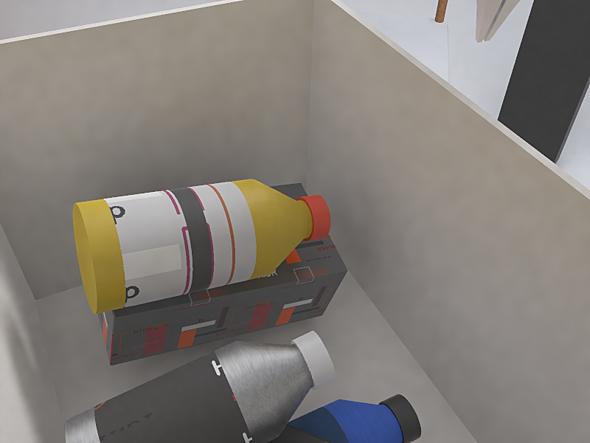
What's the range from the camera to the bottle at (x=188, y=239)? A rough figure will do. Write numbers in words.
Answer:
thirty-two centimetres
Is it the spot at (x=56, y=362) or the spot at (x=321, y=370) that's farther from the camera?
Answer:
the spot at (x=56, y=362)
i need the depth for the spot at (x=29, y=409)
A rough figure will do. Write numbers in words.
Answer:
twenty-nine centimetres
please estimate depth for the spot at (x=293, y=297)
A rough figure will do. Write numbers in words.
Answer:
forty-one centimetres
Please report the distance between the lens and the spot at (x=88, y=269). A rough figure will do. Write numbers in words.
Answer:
thirty-two centimetres
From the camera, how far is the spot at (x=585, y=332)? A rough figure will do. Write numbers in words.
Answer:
twenty-seven centimetres
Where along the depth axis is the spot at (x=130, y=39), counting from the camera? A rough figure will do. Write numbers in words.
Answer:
thirty-eight centimetres
